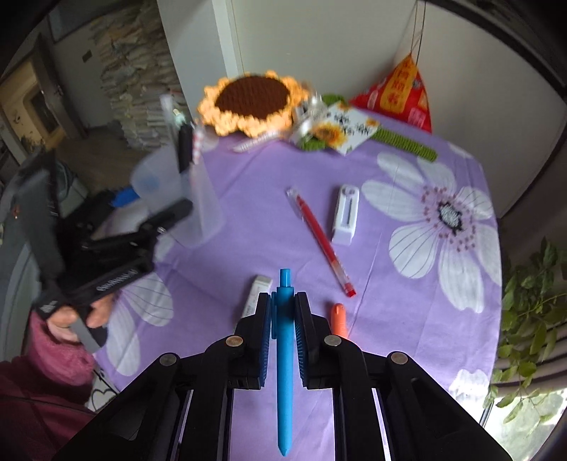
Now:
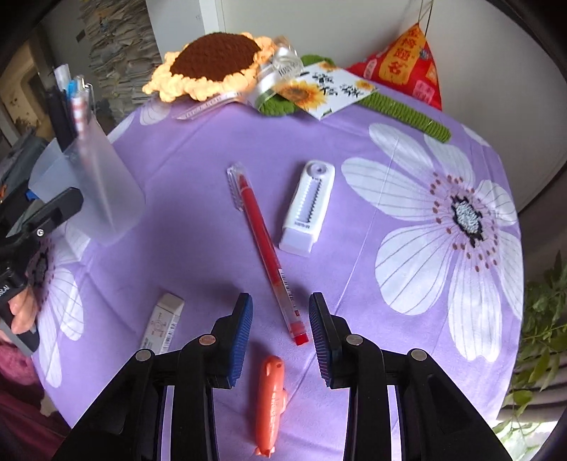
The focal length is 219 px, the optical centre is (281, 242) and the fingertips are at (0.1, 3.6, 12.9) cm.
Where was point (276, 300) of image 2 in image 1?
[334, 272]
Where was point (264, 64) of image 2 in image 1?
[299, 109]
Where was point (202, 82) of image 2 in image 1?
[251, 121]
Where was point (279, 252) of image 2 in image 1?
[332, 244]
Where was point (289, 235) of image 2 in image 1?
[337, 233]
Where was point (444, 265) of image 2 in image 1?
[433, 248]
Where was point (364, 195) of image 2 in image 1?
[378, 206]
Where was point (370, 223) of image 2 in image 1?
[384, 224]
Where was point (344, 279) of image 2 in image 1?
[372, 257]
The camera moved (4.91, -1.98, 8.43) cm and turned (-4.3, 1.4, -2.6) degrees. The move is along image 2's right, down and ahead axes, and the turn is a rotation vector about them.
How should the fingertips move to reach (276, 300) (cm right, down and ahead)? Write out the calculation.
In image 1: (334, 272)
Lens distortion: small
Corrected for the turn = (334, 272) rotated by (4.3, -1.4, 2.6) degrees = (327, 257)
Disparity in x = 327 - 276 = 51 px
Pixels from centre = 327 - 281 = 46 px
Depth = (focal length · move right - pixels from centre · move ahead) / disparity = (219 · 4.91 - 46 · 8.43) / 51 = (1075.29 - 387.78) / 51 = 687.51 / 51 = 13.5 cm
Right of the camera = (x - centre x) · depth / focal length = (276 - 281) · 13.5 / 219 = -0.3 cm
Down from the camera = (y - centre y) · depth / focal length = (300 - 242) · 13.5 / 219 = 3.6 cm
Offset = (right, down, depth) - fingertips = (-0.3, 3.6, 13.5) - (0.1, 3.6, 12.9) = (-0.4, 0.0, 0.6) cm
Would the fingertips close on that exact spot? maybe
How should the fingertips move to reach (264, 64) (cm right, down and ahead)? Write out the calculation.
In image 1: (299, 109)
Lens distortion: too large to triangulate
Depth by eye ≈ 19.5 cm
Right of the camera ≈ -2.0 cm
Down from the camera ≈ -21.0 cm
Offset = (right, down, depth) - fingertips = (-2.0, -21.0, 19.5) - (0.1, 3.6, 12.9) = (-2.1, -24.6, 6.6) cm
Would the fingertips close on that exact spot? no
